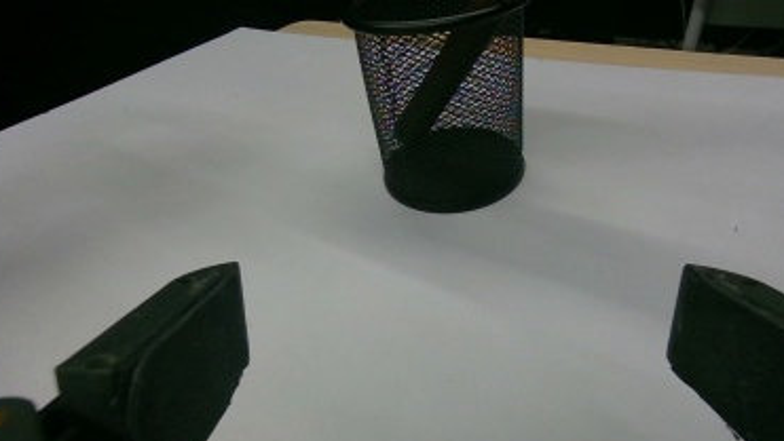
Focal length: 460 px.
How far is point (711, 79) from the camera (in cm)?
31.2
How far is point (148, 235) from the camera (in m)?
0.27
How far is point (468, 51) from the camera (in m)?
0.19
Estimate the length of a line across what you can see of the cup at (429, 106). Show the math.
True size ≈ 7.4 cm
Edges: (370, 106), (520, 106)
Size in pixels = 520 − 370 = 150 px
